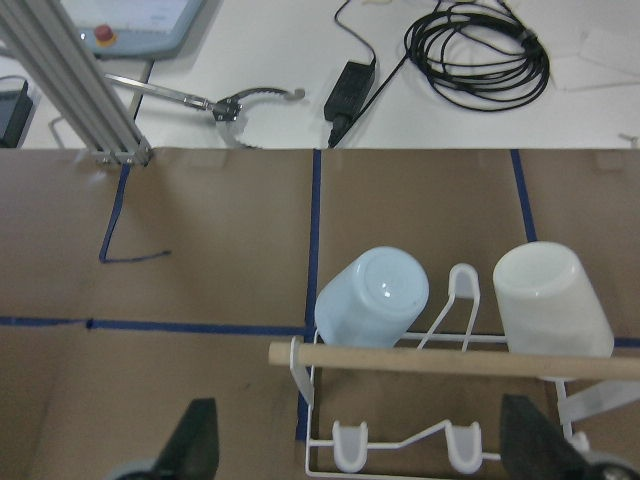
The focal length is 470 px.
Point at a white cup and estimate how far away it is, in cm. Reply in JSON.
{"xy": [365, 309], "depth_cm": 31.5}
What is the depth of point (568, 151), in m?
0.549
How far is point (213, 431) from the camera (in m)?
0.141
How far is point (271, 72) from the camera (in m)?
0.750
